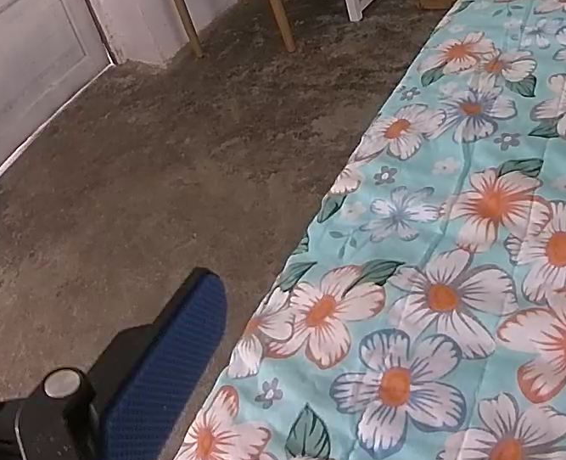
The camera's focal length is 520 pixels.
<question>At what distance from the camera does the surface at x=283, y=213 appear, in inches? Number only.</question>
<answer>40.3</answer>
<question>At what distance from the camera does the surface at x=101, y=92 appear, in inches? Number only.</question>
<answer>62.4</answer>
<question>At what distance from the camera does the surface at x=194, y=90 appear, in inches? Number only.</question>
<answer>55.8</answer>
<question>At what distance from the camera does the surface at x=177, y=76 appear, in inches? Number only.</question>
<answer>58.9</answer>
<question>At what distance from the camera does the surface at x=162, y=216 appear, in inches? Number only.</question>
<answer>44.4</answer>
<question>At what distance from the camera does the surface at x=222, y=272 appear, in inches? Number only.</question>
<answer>38.5</answer>
